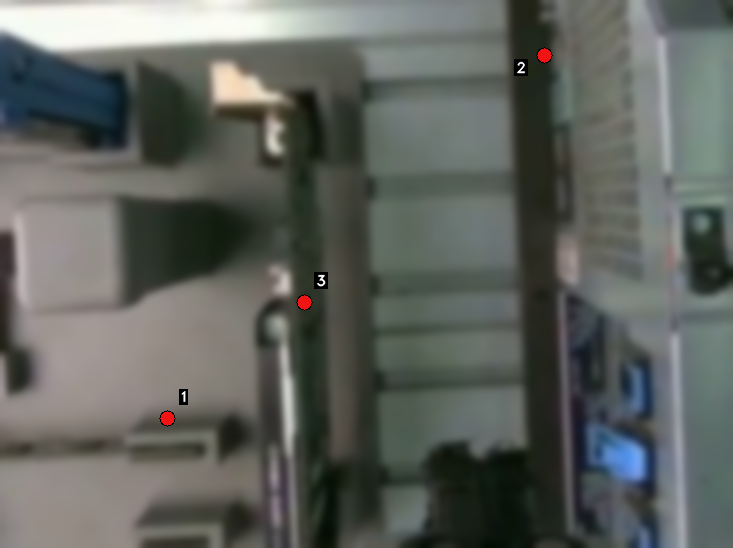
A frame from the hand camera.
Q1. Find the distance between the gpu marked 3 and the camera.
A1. 11.9 in

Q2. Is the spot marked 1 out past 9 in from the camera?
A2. yes

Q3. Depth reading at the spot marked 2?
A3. 13.5 in

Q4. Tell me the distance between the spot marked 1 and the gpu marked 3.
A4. 4.2 in

